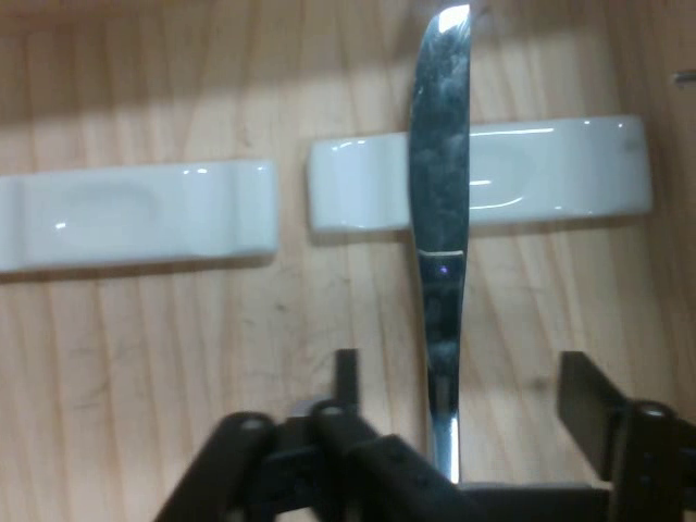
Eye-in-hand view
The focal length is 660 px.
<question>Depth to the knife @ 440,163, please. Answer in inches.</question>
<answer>8.7 inches</answer>
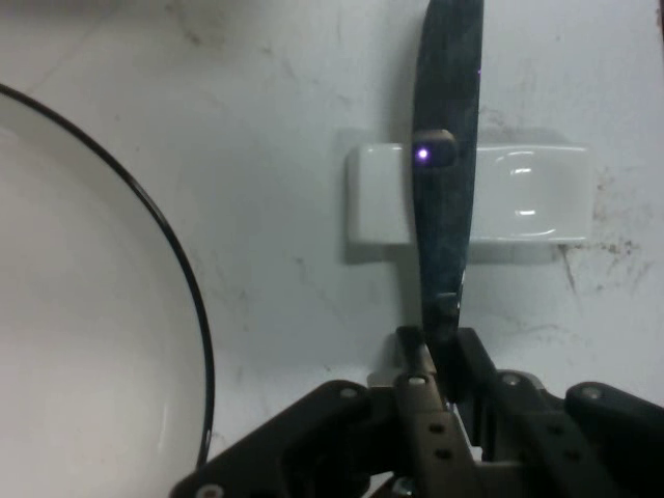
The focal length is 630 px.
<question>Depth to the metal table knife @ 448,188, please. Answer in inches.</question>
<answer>7.3 inches</answer>
